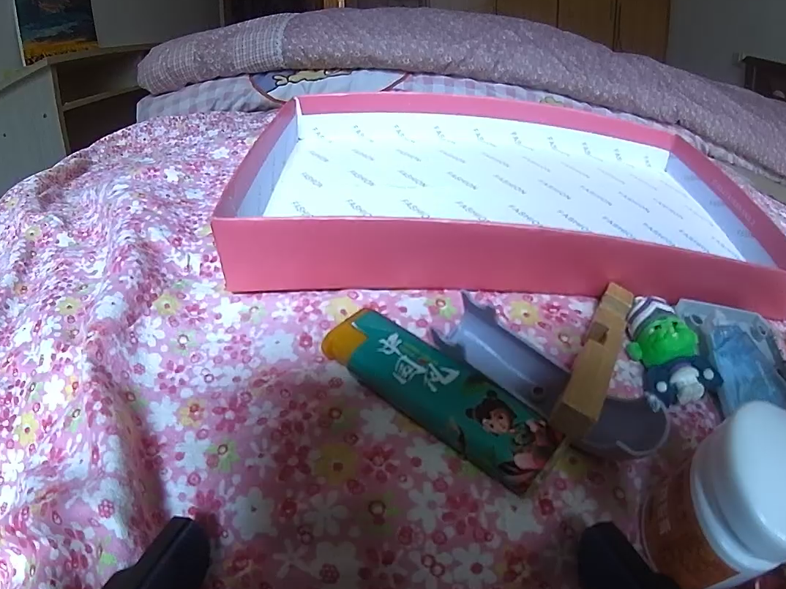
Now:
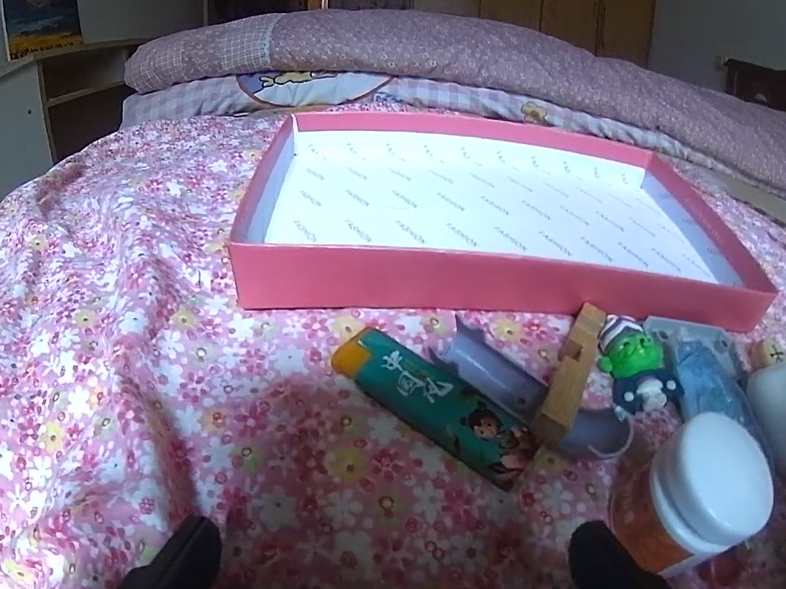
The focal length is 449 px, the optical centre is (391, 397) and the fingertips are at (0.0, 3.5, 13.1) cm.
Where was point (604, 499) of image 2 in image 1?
[634, 505]
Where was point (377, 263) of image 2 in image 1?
[376, 237]
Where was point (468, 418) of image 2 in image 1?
[476, 410]
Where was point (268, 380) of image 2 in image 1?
[252, 367]
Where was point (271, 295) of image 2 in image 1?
[259, 276]
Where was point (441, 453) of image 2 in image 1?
[444, 450]
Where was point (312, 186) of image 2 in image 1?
[314, 168]
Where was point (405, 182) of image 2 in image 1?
[414, 162]
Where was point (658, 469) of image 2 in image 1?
[700, 471]
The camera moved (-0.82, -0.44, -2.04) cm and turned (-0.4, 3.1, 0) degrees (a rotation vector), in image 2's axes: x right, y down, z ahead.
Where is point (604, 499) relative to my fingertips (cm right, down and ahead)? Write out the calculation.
Same point in image 1: (634, 505)
Lens distortion: too large to triangulate
Depth ~ 13.6 cm
Right of the camera ~ 7.2 cm
Down from the camera ~ 3.4 cm
From the fingertips = (right, down, depth) - fingertips = (7.2, 3.4, 13.6) - (0.0, 3.5, 13.1) = (7.2, -0.1, 0.5) cm
Between the fingers? no
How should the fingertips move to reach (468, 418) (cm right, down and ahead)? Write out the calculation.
Same point in image 1: (476, 410)
Lens distortion: small
With the camera's turn undone = (476, 410) rotated by (0.4, -3.1, 0) degrees = (451, 407)
Disparity in x = 451 - 468 = -17 px
Pixels from centre = 451 - 391 = 60 px
Depth = (focal length * move right - pixels from centre * move ahead) / disparity = (449 * (-0.82) - 60 * (-2.04)) / (-17) = (-368.18 - (-122.4)) / (-17) = -245.78 / (-17) = 14.5 cm
Right of the camera = (x - centre x) * depth / focal length = (468 - 391) * 14.5 / 449 = 2.5 cm
Down from the camera = (y - centre y) * depth / focal length = (418 - 397) * 14.5 / 449 = 0.7 cm
From the fingertips = (right, down, depth) - fingertips = (2.5, 0.7, 14.5) - (0.0, 3.5, 13.1) = (2.5, -2.8, 1.4) cm
Between the fingers? no
